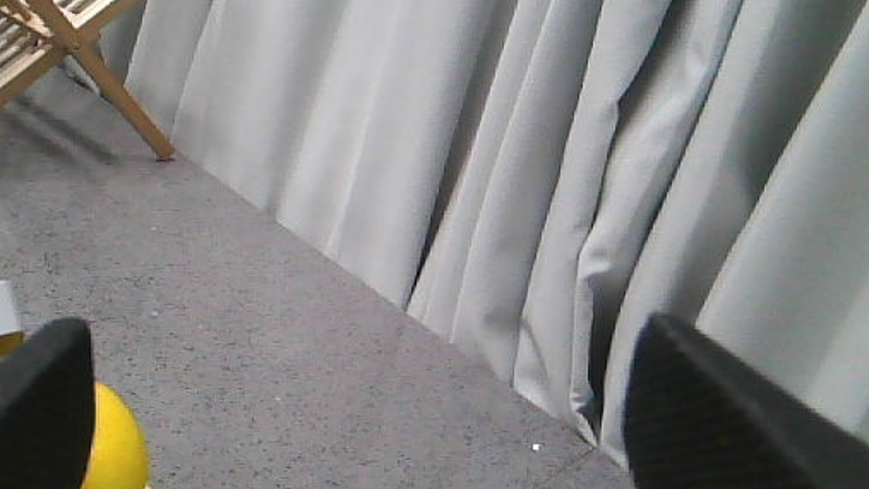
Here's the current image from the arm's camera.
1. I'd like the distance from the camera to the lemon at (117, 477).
About 15.2 inches.
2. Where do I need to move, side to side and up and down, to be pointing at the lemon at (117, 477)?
4.5 inches left and 8.1 inches down.
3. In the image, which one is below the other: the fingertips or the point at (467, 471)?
The point at (467, 471).
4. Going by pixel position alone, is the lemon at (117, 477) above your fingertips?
No.
